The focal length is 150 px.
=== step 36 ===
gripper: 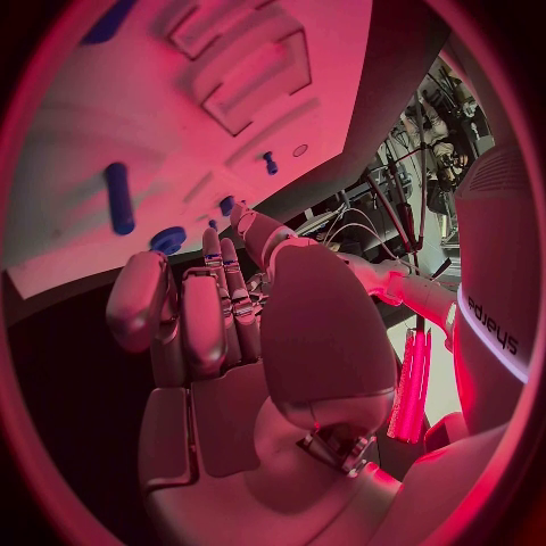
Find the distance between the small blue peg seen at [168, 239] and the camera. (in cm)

20.7 centimeters.

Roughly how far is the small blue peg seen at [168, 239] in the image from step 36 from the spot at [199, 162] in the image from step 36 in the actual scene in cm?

12.8 centimeters.

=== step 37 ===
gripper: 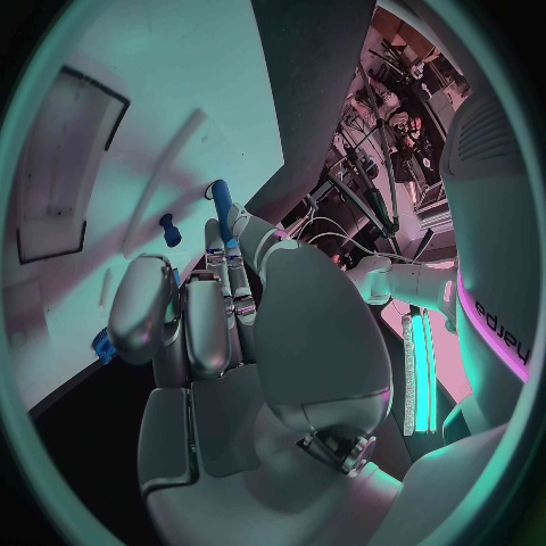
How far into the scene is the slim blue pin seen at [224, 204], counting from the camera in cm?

12.9 centimeters.

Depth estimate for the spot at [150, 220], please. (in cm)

9.9 centimeters.

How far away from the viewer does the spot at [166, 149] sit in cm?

6.9 centimeters.

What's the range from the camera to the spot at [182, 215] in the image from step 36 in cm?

19.5 centimeters.

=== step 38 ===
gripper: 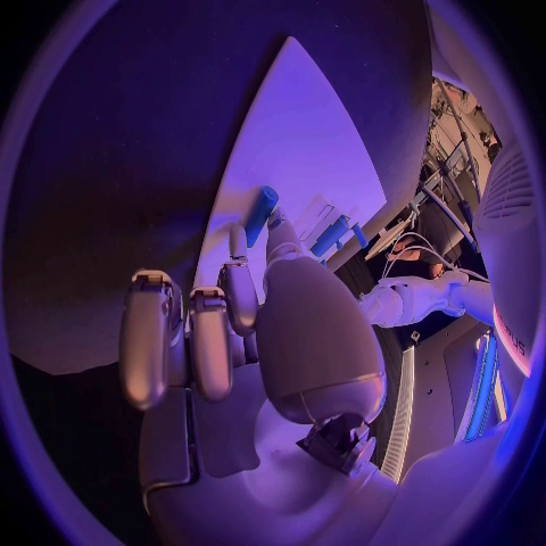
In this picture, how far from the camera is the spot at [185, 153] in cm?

6.6 centimeters.

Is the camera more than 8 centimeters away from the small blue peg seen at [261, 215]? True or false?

True.

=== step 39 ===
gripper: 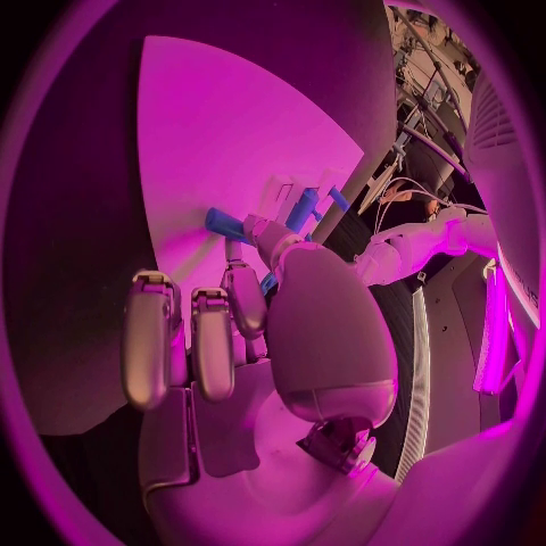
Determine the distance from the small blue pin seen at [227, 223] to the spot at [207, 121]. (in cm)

6.0 centimeters.

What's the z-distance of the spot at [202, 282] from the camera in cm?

17.4 centimeters.

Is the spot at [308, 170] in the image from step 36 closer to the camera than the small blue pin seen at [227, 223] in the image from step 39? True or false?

False.

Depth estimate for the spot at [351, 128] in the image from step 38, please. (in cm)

9.7 centimeters.

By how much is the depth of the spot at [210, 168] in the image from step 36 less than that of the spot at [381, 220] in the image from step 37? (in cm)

41.5 centimeters.

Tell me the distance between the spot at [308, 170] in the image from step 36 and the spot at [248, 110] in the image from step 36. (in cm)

21.8 centimeters.

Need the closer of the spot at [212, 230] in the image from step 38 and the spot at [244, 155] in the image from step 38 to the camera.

The spot at [244, 155] in the image from step 38.

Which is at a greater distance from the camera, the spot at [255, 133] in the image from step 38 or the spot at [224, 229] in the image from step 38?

The spot at [224, 229] in the image from step 38.

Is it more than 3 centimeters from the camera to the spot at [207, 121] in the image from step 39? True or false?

True.

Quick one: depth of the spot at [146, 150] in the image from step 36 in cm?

7.9 centimeters.

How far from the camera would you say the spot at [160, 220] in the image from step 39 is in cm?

8.1 centimeters.

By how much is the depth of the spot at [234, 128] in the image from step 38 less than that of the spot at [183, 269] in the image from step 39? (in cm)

6.3 centimeters.

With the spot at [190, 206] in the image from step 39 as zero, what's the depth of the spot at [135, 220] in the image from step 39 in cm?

-2.5 centimeters.

